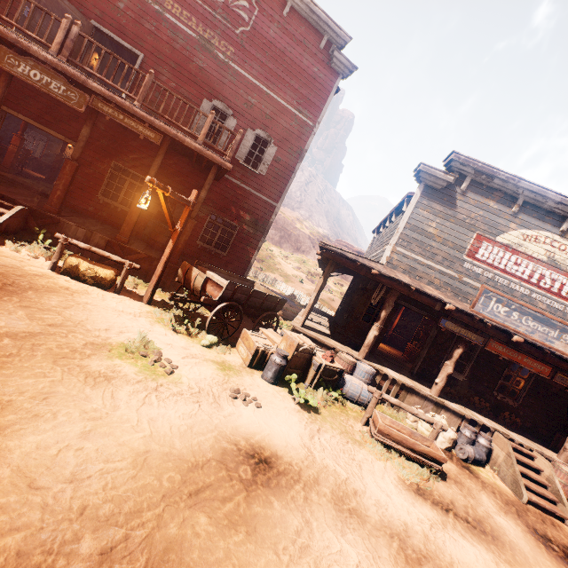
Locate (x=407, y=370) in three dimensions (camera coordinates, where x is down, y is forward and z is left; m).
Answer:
(3.45, 11.31, -4.93)

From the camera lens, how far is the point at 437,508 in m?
4.95

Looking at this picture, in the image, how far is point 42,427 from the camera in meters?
2.96

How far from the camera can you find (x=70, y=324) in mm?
5086

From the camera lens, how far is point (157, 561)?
232 cm

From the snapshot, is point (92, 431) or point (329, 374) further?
point (329, 374)

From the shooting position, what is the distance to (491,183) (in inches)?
401

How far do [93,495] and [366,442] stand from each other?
16.8ft

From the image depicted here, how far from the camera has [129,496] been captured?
271 centimetres

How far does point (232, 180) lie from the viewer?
1251 cm

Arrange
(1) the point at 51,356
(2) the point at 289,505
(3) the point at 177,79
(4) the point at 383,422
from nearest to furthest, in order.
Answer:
1. (2) the point at 289,505
2. (1) the point at 51,356
3. (4) the point at 383,422
4. (3) the point at 177,79

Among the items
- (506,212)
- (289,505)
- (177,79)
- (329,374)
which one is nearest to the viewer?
(289,505)

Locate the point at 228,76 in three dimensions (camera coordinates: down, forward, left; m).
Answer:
(-8.45, 11.59, 2.26)

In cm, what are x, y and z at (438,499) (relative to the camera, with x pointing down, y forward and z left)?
(397, 524, -286)

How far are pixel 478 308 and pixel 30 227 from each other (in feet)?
44.0

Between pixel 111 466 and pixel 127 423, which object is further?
pixel 127 423

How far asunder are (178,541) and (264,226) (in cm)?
1199

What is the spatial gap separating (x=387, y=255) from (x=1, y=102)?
12.5m

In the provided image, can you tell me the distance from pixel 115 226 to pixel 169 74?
626cm

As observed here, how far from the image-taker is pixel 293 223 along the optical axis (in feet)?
186

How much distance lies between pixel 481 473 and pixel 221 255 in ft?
38.1

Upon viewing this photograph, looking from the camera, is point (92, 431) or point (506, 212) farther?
point (506, 212)

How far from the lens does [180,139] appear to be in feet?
28.4
